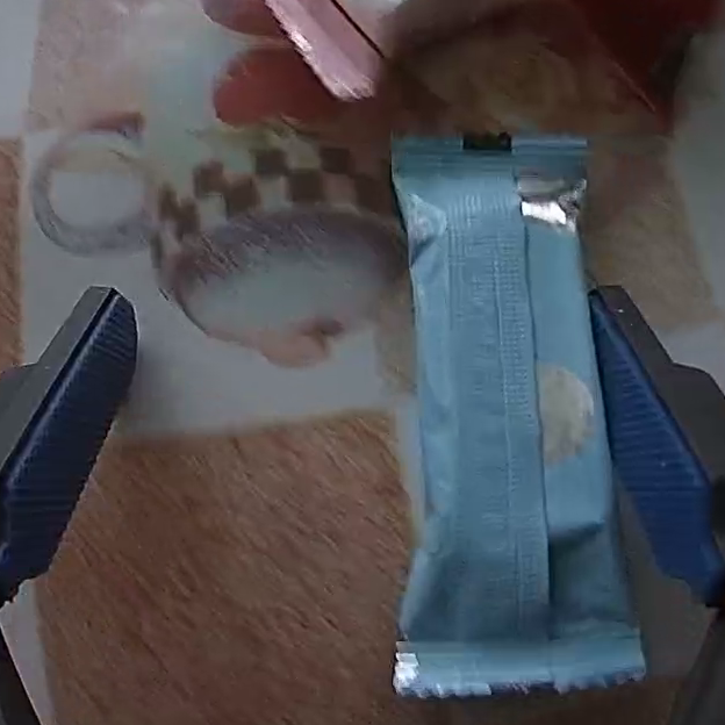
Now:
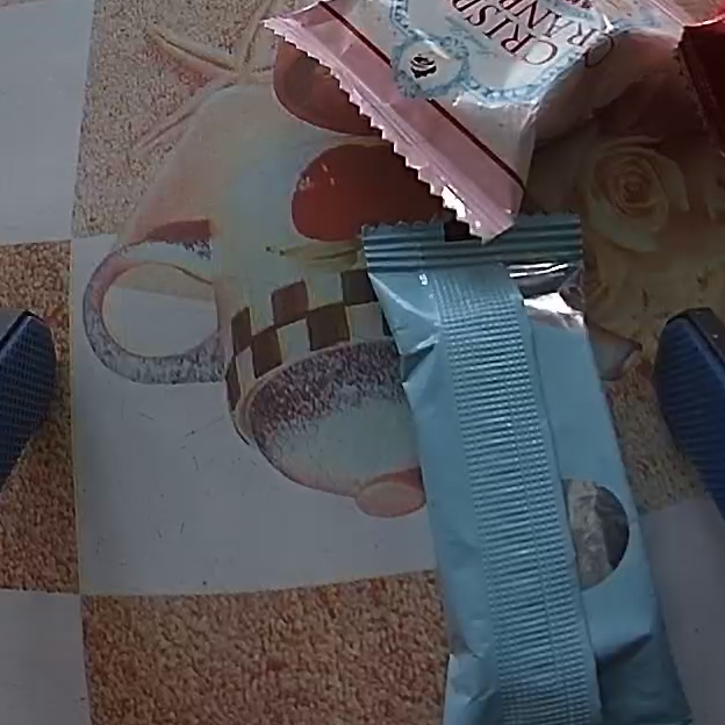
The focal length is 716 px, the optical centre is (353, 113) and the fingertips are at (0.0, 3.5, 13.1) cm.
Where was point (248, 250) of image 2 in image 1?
[172, 135]
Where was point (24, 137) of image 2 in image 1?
out of view
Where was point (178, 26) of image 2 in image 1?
out of view
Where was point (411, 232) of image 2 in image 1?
[316, 117]
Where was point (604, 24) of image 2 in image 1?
out of view
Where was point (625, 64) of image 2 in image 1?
out of view
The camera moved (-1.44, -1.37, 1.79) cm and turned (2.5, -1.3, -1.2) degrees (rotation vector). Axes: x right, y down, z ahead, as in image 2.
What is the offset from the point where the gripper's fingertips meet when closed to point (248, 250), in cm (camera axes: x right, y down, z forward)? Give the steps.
Same point in image 1: (172, 135)
Lens distortion: small
With the camera's turn undone = (172, 135) rotated by (-2.5, 1.3, 1.2) degrees = (188, 163)
Parallax in y = 163 - 250 = -87 px
Pixels from centre = 163 - 113 = 50 px
Depth = (focal length * move down - pixels from centre * move ahead) / parallax = (716 * (-1.37) - 50 * 1.79) / (-87) = (-980.92 - 89.5) / (-87) = -1070.42 / (-87) = 12.3 cm
Right of the camera = (x - centre x) * depth / focal length = (248 - 353) * 12.3 / 716 = -1.8 cm
Down from the camera = (y - centre y) * depth / focal length = (250 - 113) * 12.3 / 716 = 2.4 cm
Offset = (right, down, depth) - fingertips = (-1.8, 2.4, 12.3) - (0.0, 3.5, 13.1) = (-1.8, -1.1, -0.8) cm
Would closing now pinch that exact spot? maybe
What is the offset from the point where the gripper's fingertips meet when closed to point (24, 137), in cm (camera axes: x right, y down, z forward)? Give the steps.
Same point in image 1: out of view, so can't triangulate
Depth by eye: about 13.4 cm
Right of the camera: about -6.7 cm
Down from the camera: about 0.5 cm
Offset = (right, down, depth) - fingertips = (-6.7, 0.5, 13.4) - (0.0, 3.5, 13.1) = (-6.7, -3.0, 0.3) cm
Would closing now pinch that exact spot? no
